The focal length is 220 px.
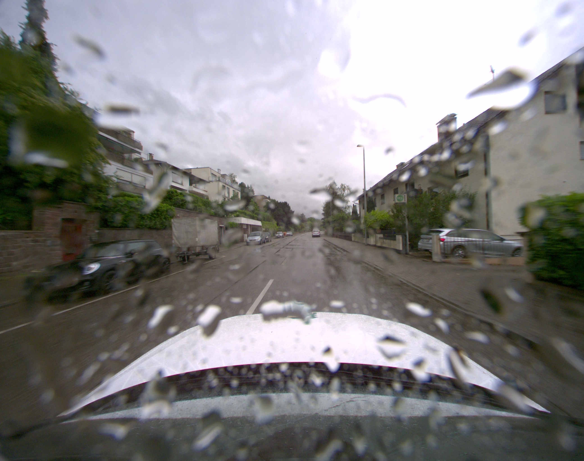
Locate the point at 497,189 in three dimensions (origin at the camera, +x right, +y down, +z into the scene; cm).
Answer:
(1115, -215, 1207)

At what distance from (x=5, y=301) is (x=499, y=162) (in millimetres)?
20225

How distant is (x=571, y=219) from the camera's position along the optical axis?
4.29 meters

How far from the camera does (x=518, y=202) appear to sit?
12.0 metres

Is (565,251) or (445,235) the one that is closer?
(565,251)

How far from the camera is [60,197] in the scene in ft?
36.9

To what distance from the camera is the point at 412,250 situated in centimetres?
1303

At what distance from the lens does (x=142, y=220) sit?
40.6 feet

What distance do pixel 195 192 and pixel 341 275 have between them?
1596 inches

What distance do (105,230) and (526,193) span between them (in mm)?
22938

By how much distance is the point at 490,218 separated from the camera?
1225cm

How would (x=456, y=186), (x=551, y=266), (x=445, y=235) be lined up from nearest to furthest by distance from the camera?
(x=551, y=266) → (x=445, y=235) → (x=456, y=186)

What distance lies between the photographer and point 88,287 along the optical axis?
5488 mm

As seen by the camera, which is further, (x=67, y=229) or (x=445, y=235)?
(x=67, y=229)

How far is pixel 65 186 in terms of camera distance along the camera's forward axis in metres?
10.3

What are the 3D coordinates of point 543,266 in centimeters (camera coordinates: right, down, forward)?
(537, 80, 474)

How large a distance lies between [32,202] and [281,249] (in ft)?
46.5

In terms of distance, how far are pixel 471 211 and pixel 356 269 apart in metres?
9.57

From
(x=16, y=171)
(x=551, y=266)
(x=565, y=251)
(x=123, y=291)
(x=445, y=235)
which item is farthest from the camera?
(x=16, y=171)

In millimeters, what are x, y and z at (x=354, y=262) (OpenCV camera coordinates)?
(2714, 1529, 10097)

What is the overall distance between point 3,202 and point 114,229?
161 inches

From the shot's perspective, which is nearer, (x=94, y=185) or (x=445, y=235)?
(x=445, y=235)

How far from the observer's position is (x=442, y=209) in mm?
12606
